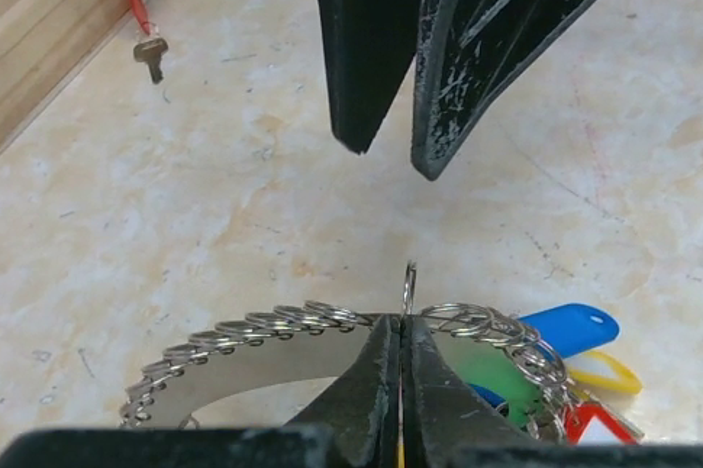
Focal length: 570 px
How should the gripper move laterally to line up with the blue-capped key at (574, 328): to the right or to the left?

right

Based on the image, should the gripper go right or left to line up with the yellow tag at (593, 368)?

right

